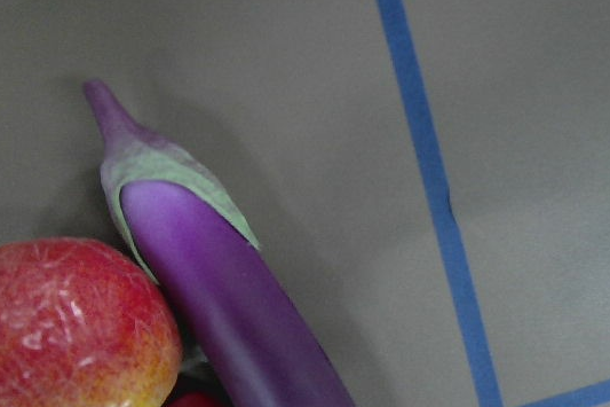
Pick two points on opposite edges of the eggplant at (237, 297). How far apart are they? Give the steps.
Real size ~ 3.4 cm
Opposite edges: (190, 327), (274, 276)
Size in the image = sqrt((274 - 190)**2 + (327 - 276)**2) = 98 px
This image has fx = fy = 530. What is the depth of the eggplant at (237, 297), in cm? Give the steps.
Distance = focal length * real size / size in the image = 530 * 3.4 / 98 = 18.4 cm
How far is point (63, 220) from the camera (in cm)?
20.8
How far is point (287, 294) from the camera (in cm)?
21.7
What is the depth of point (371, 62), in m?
0.208
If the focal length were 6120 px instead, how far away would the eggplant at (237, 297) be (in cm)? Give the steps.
Distance = focal length * real size / size in the image = 6120 * 3.4 / 98 = 212.3 cm
